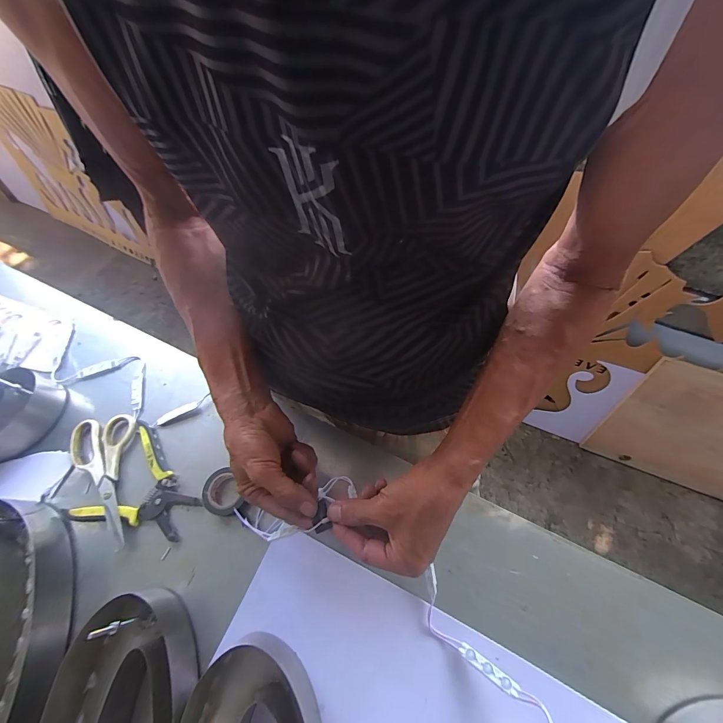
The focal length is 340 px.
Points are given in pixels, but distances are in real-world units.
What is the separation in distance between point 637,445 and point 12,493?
1495 millimetres

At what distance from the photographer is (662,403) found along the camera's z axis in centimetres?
99.2

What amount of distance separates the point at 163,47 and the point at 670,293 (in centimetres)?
103.0

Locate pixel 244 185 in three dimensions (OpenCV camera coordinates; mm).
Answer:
(-75, -112, 217)

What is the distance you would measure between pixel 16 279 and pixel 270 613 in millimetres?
737

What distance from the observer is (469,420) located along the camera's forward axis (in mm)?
308

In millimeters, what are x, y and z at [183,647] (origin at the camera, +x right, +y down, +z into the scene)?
(-194, 311, 370)

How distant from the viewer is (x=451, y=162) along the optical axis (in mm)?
171

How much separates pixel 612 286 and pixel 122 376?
63.6 cm

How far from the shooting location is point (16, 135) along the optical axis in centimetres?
148.6

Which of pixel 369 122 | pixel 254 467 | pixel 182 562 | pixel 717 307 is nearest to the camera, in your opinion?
pixel 369 122

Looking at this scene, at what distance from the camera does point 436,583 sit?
0.378 metres

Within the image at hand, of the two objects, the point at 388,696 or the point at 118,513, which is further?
the point at 118,513

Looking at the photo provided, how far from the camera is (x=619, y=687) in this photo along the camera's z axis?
347 millimetres

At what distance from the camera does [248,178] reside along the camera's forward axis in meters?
0.211

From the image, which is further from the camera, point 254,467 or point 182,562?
point 182,562

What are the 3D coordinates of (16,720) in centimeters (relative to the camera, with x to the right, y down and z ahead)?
(-32.5, 33.7, 32.0)

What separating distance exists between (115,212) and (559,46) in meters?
1.965

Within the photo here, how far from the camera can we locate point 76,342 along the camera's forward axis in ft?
1.856

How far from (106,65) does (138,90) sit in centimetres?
1.6

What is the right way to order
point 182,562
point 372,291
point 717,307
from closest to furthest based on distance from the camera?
point 372,291 < point 182,562 < point 717,307

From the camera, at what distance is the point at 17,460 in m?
0.475

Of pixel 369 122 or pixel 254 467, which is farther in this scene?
pixel 254 467
